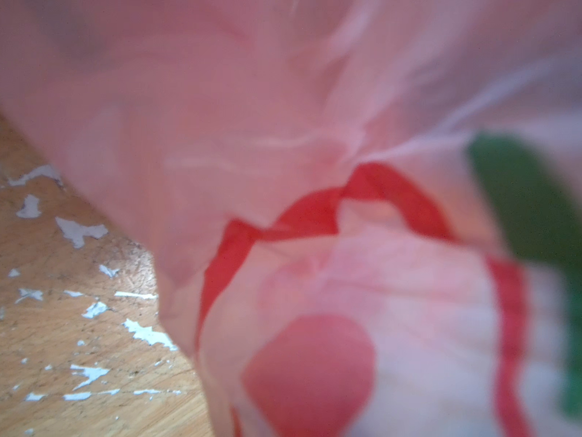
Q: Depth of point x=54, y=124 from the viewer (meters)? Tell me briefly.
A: In camera coordinates, point x=54, y=124 has a depth of 0.088 m.
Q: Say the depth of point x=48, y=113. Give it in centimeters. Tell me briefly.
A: Along the camera's viewing axis, point x=48, y=113 is 8.6 cm out.
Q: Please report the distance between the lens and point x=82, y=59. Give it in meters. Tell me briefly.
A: Point x=82, y=59 appears at a camera distance of 0.085 m.
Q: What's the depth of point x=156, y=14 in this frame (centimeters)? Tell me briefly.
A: In this image, the depth of point x=156, y=14 is roughly 8.9 cm.
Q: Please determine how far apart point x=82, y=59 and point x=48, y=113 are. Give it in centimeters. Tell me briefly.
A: A string stretched from point x=82, y=59 to point x=48, y=113 would measure 2.1 cm.
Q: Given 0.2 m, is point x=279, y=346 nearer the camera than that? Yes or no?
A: Yes
